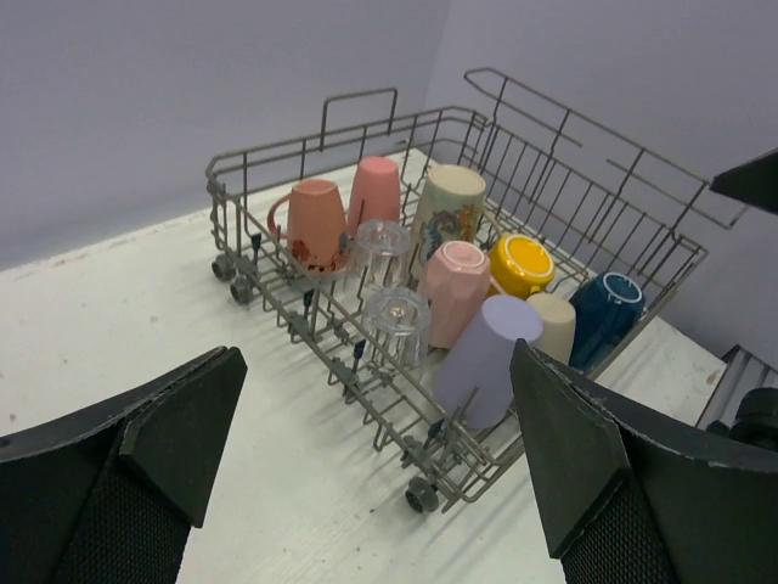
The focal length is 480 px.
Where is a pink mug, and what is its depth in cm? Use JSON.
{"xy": [317, 215], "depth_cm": 56.8}
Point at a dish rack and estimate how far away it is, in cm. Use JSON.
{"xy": [609, 206], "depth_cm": 81.2}
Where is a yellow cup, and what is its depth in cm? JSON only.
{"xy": [523, 264], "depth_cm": 58.1}
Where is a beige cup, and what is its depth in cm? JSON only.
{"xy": [557, 313], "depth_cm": 49.7}
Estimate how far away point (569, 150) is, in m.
0.842
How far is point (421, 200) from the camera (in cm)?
60.1
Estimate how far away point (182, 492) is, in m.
0.108
